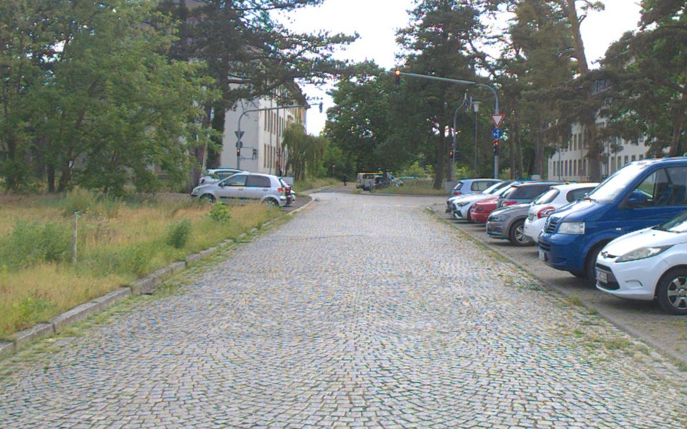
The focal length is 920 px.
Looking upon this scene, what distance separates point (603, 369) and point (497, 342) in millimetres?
1417

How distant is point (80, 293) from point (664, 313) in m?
7.16

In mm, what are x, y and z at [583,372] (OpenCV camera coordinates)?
(1960, 1234, 7468)

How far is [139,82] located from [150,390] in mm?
29343

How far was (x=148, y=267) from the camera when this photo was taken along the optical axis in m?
14.0

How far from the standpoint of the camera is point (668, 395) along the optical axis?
22.6 feet

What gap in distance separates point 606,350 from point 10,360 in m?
5.44

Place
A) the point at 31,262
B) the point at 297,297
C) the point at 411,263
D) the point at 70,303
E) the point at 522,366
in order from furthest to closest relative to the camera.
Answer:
the point at 411,263 > the point at 31,262 > the point at 297,297 > the point at 70,303 > the point at 522,366

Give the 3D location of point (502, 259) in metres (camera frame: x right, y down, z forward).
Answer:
(3.26, 0.88, 18.79)

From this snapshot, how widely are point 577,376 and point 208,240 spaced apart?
1327 centimetres

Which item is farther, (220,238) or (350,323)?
(220,238)

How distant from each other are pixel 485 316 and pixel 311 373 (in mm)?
3723

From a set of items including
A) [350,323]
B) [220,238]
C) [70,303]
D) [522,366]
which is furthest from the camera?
[220,238]

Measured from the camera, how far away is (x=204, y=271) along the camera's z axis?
52.1ft

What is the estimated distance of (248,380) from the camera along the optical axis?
705 cm

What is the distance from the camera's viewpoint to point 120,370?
7.58m

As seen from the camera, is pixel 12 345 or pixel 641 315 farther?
pixel 641 315

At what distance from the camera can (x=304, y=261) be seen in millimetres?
16796

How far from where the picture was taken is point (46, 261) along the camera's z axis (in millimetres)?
13562

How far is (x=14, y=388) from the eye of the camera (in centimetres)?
711

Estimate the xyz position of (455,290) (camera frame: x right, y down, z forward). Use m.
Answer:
(1.59, 1.03, 13.08)

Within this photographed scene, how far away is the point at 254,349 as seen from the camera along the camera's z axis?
837 cm
